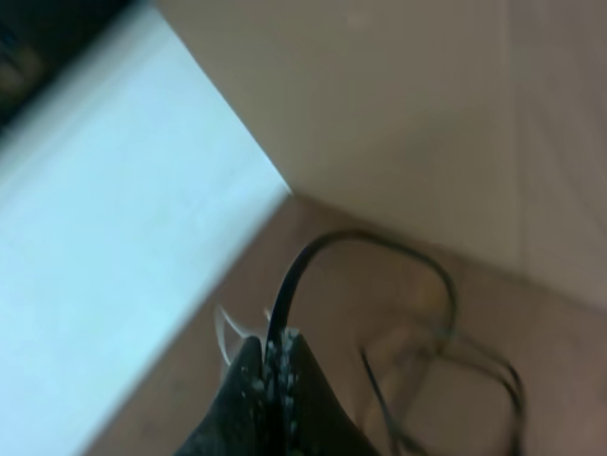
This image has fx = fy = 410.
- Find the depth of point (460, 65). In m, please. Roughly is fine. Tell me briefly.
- The distance between the lens and point (460, 65) is 0.32 m.
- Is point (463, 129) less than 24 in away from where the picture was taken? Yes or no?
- yes
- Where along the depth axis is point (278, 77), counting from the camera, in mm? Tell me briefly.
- The estimated depth of point (278, 77) from the camera is 472 mm.
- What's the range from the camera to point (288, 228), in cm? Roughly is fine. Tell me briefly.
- Point (288, 228) appears at a camera distance of 75 cm.
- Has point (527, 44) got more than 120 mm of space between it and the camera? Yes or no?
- yes
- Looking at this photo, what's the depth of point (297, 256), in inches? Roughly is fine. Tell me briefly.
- The distance between the lens and point (297, 256) is 28 in.
